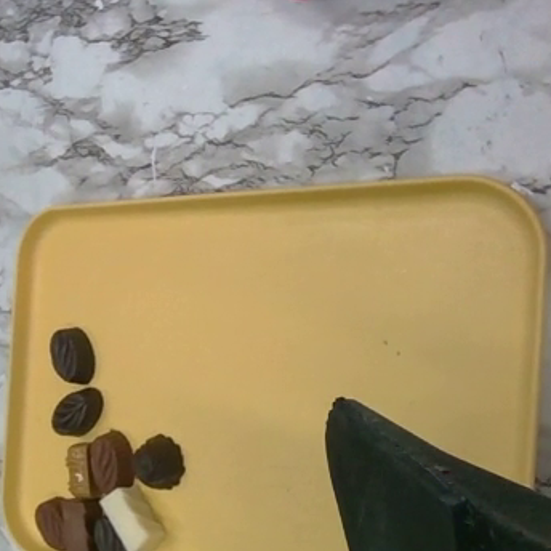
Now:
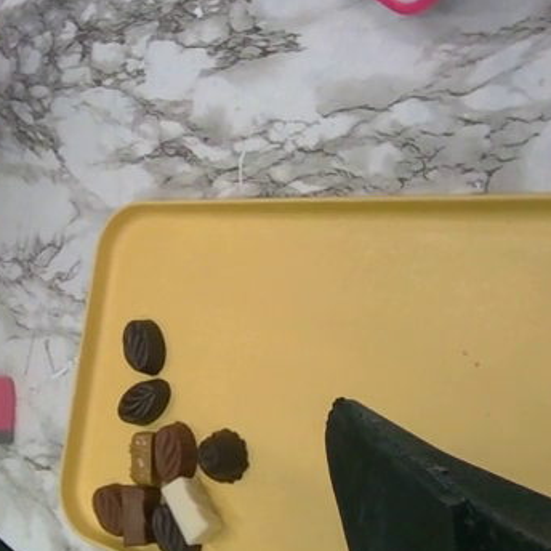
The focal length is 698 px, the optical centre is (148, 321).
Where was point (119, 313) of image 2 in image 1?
[45, 322]
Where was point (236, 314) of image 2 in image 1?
[160, 316]
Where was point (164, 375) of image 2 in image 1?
[95, 384]
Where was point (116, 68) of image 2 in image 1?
[22, 67]
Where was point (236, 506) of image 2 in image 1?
[176, 513]
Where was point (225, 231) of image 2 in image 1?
[142, 231]
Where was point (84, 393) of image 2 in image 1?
[17, 406]
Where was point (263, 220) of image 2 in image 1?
[179, 217]
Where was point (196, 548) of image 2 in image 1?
out of view
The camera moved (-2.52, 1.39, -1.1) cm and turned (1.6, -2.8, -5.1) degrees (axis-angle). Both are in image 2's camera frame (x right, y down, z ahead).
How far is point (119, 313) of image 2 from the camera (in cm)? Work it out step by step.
Same point in image 1: (45, 322)
Lens distortion: small
Corrected for the turn = (45, 322) rotated by (-1.6, 2.8, 5.1) degrees = (79, 334)
Shift in x = 79 − 119 = -40 px
Pixels from centre = 79 − 148 = -69 px
Depth = (focal length × move right − pixels from centre × move ahead) ÷ shift = (698 × (-2.52) − (-69) × (-1.1)) ÷ (-40) = (-1758.96 − 75.9) ÷ (-40) = -1834.86 ÷ (-40) = 45.9 cm
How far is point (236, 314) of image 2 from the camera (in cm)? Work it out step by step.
Same point in image 1: (160, 316)
Lens distortion: small
Corrected for the turn = (160, 316) rotated by (-1.6, 2.8, 5.1) degrees = (194, 338)
Shift in x = 194 − 236 = -42 px
Pixels from centre = 194 − 148 = 46 px
Depth = (focal length × move right − pixels from centre × move ahead) ÷ shift = (698 × (-2.52) − 46 × (-1.1)) ÷ (-42) = (-1758.96 − (-50.6)) ÷ (-42) = -1708.36 ÷ (-42) = 40.7 cm
